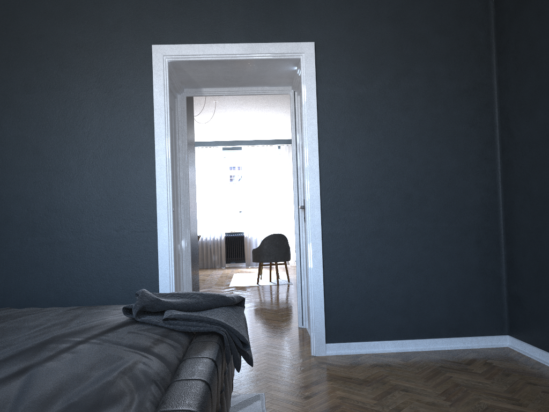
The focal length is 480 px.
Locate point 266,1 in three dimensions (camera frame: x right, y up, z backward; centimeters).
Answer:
(-6, 156, -349)

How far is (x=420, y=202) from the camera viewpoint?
3509 mm

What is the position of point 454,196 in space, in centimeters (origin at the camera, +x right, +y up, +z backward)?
(134, 13, -352)

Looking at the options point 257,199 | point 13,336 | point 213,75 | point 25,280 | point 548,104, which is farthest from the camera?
point 257,199

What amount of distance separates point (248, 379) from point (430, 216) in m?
1.75

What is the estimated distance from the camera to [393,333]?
3.48 metres

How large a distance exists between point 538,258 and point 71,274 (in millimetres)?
3188

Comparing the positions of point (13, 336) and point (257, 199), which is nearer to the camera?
point (13, 336)

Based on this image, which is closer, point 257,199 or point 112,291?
point 112,291

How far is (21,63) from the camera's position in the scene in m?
3.40

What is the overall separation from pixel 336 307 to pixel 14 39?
118 inches

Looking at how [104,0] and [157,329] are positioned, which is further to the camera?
[104,0]

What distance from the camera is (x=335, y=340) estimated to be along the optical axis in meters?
3.46

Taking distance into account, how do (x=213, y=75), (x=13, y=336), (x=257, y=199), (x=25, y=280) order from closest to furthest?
(x=13, y=336), (x=25, y=280), (x=213, y=75), (x=257, y=199)

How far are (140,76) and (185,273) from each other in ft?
5.83

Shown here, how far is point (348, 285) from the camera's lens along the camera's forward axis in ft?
11.4

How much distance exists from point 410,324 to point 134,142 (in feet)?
7.89

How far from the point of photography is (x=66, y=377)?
116 cm

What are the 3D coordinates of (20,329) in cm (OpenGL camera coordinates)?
(-89, -40, -166)

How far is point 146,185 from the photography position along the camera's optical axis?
3422mm

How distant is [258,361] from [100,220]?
1.50 m

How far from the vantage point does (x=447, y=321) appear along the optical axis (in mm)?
3497

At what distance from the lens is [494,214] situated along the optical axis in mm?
3533
